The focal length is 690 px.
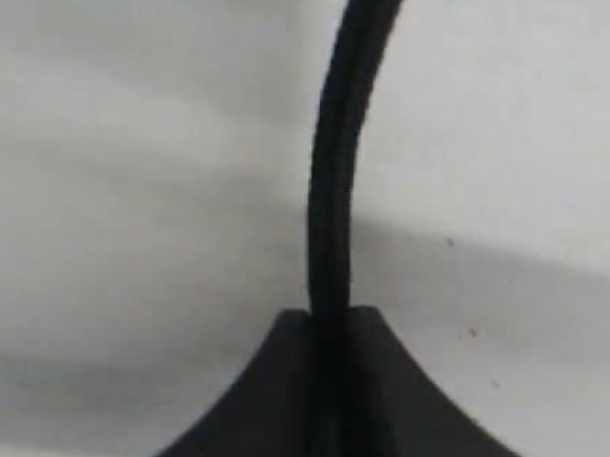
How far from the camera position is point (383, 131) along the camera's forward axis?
132 millimetres

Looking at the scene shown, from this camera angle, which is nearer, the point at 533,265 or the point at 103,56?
the point at 103,56

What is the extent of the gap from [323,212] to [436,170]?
4.1 cm

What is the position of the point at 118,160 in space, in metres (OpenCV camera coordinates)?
(-0.034, -0.012, 0.126)

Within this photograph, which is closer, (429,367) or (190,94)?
(190,94)

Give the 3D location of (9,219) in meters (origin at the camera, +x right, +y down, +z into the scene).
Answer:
(-0.054, -0.002, 0.127)

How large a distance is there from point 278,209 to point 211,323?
28 mm

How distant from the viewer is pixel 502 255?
5.80 inches

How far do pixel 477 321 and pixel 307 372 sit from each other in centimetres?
7.0

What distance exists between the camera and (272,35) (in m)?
0.121

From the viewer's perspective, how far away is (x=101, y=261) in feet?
0.439

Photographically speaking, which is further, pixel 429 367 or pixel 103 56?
pixel 429 367

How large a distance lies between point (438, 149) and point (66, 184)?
7.1cm

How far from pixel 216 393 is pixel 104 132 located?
61 millimetres

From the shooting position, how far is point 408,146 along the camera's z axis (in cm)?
13.4

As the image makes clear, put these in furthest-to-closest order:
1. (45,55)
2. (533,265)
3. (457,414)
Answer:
(533,265), (45,55), (457,414)

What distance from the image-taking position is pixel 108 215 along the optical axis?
0.130 m

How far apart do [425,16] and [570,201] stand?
51 millimetres

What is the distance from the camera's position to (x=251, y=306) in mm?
143

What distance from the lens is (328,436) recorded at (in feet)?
0.388

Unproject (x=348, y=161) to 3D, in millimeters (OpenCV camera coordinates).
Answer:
(6, -10, 101)

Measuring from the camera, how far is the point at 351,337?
10.4 centimetres

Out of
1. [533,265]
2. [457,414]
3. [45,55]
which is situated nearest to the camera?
[457,414]
